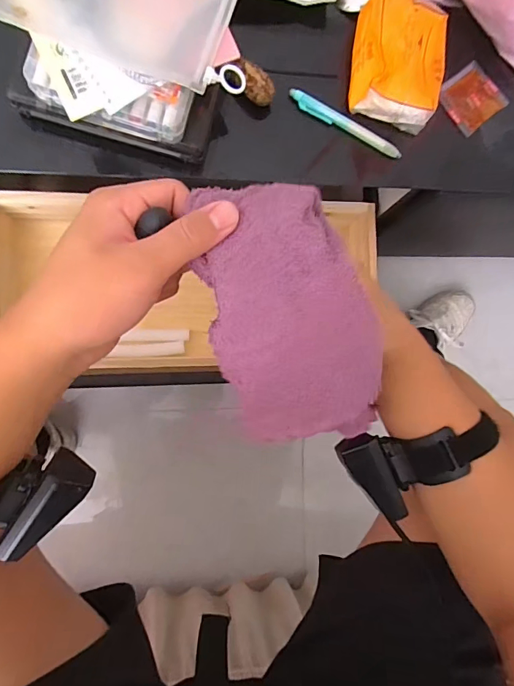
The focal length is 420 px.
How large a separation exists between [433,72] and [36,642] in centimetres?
65.9

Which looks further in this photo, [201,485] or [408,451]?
[201,485]

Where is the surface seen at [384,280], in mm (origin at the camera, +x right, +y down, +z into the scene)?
(266, -129, 874)

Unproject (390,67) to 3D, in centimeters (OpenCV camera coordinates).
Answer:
(14.0, -28.8, 44.0)

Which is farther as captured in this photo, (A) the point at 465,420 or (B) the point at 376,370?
(A) the point at 465,420

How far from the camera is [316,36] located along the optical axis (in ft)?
1.982

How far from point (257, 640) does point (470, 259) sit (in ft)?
2.660

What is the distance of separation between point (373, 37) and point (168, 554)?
85.1 centimetres

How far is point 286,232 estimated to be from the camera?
22.5cm

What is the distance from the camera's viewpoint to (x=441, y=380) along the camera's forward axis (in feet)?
0.991

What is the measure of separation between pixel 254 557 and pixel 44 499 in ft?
2.127

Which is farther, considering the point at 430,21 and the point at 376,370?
the point at 430,21

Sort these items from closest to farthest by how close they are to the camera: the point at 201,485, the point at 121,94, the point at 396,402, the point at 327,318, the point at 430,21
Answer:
the point at 327,318
the point at 396,402
the point at 121,94
the point at 430,21
the point at 201,485

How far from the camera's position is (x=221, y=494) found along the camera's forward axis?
841 mm

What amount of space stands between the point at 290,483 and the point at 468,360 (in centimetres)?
45.5

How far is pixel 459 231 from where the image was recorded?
84.6cm

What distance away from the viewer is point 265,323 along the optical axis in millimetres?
217

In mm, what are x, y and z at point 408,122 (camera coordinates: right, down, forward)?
(167, -242, 462)

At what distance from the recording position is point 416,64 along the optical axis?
44.4cm

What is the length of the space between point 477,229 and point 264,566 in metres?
0.778

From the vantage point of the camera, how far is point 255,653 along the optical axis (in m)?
0.602

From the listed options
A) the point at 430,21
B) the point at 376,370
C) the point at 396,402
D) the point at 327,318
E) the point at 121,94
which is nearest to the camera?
the point at 327,318

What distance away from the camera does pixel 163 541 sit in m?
0.795
